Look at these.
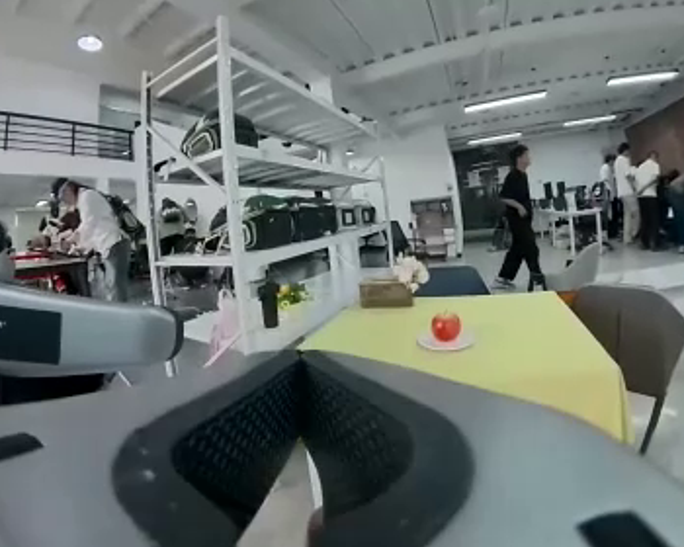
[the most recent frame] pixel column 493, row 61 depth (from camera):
10.2 ft
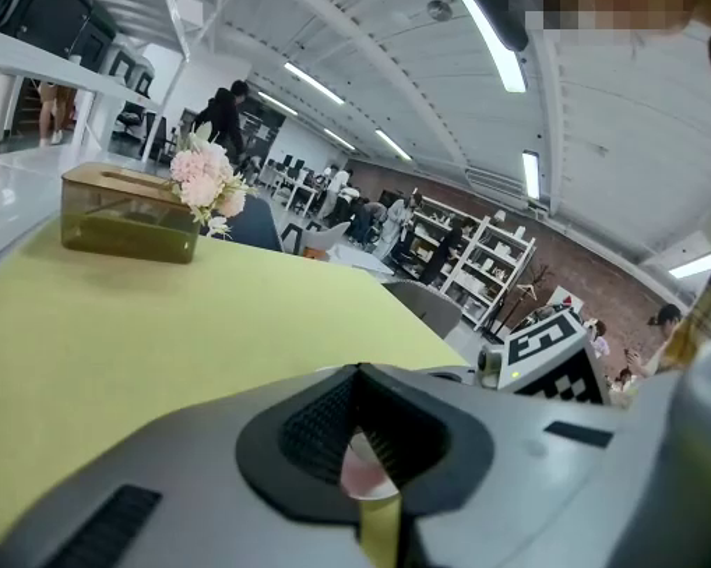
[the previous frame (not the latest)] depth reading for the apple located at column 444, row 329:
2.6 ft
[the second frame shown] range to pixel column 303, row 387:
0.3 ft
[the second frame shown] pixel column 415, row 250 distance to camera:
15.6 ft
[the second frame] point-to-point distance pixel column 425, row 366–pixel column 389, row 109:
14.7 ft
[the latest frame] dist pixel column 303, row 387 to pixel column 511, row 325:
15.0 ft
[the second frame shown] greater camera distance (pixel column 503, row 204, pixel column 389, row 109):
Pixel column 503, row 204
